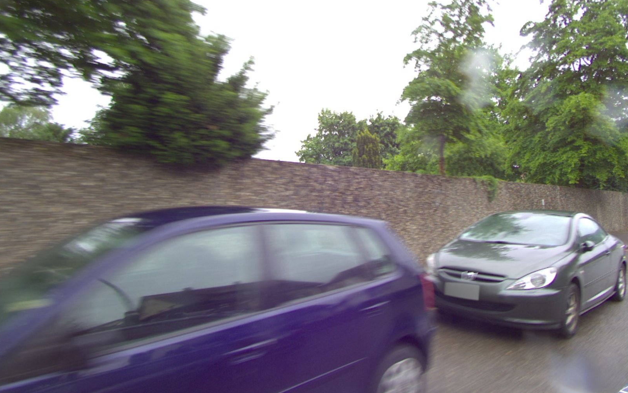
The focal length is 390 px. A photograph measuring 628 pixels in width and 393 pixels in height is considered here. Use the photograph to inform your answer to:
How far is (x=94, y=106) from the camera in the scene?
5.50 metres

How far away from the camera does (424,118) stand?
33.4ft

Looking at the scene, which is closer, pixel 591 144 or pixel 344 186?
pixel 344 186

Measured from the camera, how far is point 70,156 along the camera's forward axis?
4899mm

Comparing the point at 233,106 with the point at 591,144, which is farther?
the point at 591,144

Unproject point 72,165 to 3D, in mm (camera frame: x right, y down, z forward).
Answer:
(-3023, -369, 4922)

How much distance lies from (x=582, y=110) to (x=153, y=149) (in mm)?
17069

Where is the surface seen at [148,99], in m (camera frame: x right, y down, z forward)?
(-2.22, -1.25, 5.25)

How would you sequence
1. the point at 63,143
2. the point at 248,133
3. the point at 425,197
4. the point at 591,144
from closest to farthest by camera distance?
the point at 63,143, the point at 248,133, the point at 425,197, the point at 591,144

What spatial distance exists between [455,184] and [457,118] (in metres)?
1.92

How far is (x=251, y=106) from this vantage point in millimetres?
5787

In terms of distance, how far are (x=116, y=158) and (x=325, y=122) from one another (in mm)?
42813

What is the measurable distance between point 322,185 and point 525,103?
1551cm

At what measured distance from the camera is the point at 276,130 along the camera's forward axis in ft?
21.8

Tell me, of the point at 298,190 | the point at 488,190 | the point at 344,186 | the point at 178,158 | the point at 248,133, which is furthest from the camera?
the point at 488,190

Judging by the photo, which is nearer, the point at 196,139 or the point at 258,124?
the point at 196,139

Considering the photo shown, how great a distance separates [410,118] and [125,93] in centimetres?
722

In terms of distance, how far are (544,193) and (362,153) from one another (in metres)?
12.3

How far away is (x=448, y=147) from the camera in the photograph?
12.9 metres

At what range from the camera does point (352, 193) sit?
7.96 metres

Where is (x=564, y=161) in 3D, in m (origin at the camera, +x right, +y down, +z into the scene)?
(10.86, -1.45, 16.57)

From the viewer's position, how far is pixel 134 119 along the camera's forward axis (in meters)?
5.02

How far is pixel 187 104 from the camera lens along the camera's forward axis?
520 cm
